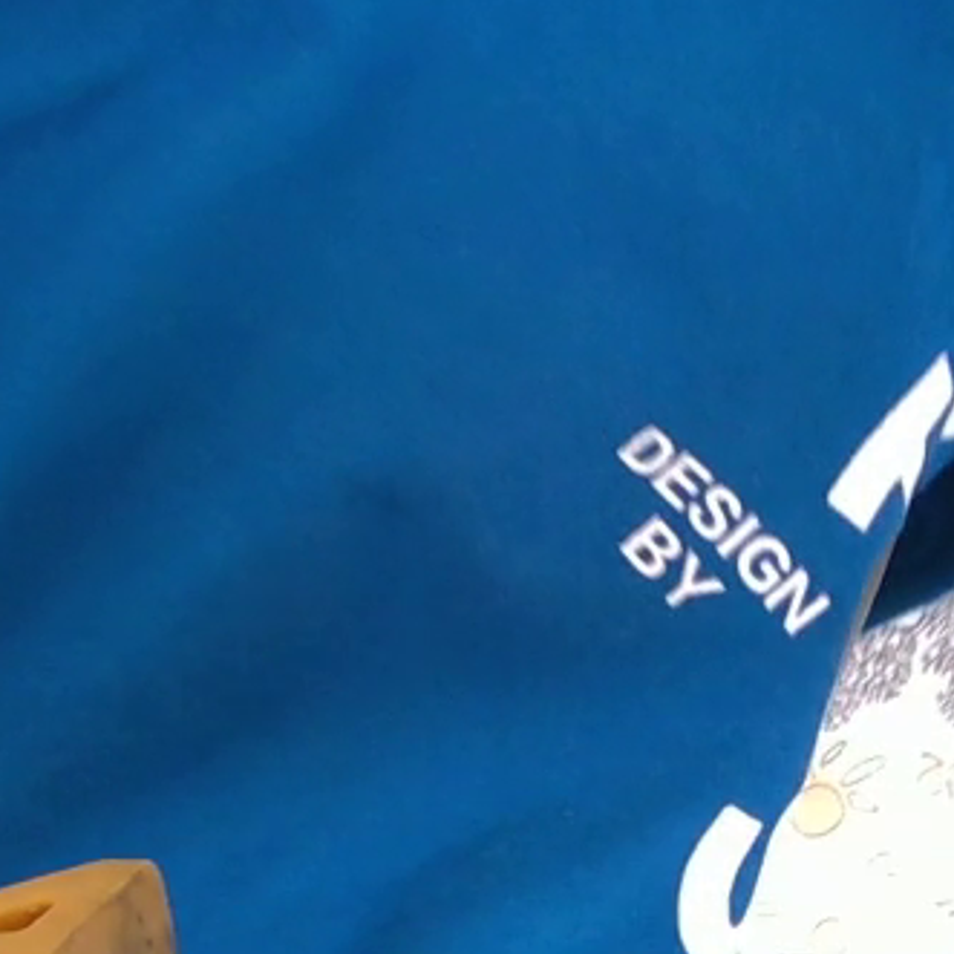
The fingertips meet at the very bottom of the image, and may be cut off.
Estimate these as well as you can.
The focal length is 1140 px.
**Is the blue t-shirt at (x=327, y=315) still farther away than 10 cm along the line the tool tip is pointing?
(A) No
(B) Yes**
(A)

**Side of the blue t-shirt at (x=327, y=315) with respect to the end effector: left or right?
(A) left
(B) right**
(A)

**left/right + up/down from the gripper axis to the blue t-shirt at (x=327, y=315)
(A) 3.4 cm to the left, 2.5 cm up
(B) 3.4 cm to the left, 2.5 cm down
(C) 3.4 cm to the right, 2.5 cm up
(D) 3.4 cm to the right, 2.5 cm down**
(A)

